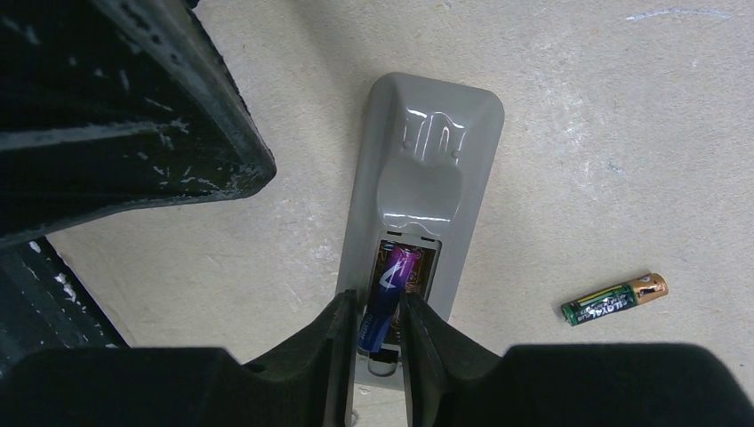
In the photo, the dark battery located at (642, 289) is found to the right of the gripper.
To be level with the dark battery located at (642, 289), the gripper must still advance 0.8 cm.
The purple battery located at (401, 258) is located 1.5 cm from the end effector's fingertips.
